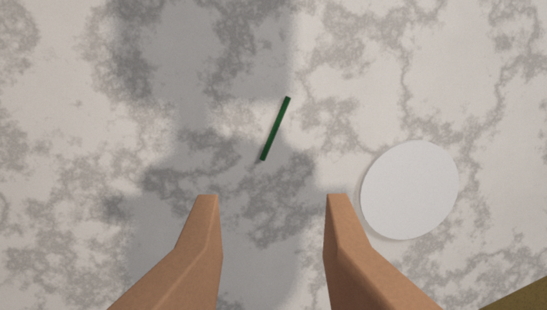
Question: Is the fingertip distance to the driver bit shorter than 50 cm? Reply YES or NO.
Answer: YES

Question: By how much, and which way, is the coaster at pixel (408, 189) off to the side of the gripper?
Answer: 11.1 cm right

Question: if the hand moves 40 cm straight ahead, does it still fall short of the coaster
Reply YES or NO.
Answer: NO

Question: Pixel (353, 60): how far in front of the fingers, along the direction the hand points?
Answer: 20.1 cm

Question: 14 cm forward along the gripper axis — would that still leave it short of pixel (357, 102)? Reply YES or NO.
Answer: YES

